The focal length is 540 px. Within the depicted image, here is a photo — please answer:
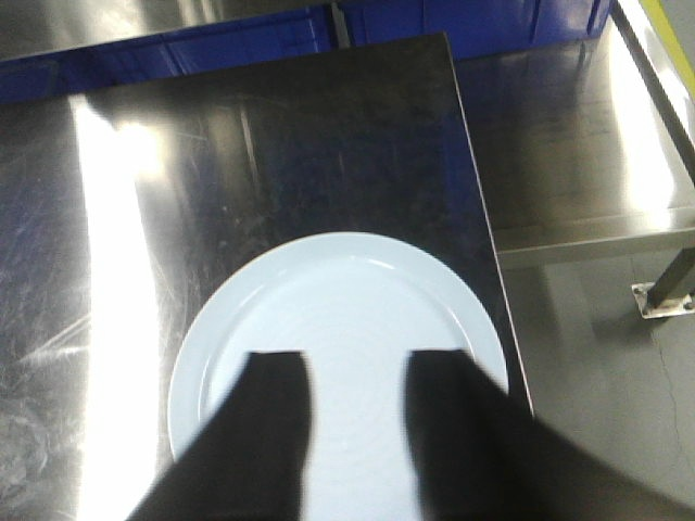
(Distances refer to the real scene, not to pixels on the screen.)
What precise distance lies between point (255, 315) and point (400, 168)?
0.481 feet

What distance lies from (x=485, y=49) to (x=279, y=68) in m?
0.679

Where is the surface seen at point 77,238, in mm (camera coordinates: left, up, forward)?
(199, 1, 402)

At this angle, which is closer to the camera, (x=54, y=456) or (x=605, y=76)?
(x=54, y=456)

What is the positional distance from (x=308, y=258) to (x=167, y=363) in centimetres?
10.9

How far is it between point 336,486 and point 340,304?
0.103m

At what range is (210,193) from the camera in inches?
15.96

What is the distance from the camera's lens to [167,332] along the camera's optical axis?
34.9 cm

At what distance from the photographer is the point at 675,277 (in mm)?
927

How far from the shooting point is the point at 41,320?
1.204 ft

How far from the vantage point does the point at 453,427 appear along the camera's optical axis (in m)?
0.086

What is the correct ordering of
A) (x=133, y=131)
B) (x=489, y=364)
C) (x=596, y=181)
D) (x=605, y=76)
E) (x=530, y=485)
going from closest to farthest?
(x=530, y=485), (x=489, y=364), (x=133, y=131), (x=596, y=181), (x=605, y=76)

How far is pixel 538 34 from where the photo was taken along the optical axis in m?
0.993

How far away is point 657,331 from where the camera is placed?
108.8 cm

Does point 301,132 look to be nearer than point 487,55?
Yes

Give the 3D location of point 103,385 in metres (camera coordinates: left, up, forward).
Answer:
(0.150, -0.090, 0.334)

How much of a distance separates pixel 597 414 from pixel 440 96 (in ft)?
2.799

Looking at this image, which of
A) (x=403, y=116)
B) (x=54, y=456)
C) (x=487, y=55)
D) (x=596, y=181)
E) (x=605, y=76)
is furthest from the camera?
(x=487, y=55)

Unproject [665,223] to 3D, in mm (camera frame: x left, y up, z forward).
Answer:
(-457, 24, 782)

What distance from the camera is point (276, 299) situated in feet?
1.122

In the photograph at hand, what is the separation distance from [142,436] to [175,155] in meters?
0.218

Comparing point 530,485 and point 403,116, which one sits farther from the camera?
point 403,116

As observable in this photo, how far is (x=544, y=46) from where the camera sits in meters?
1.036
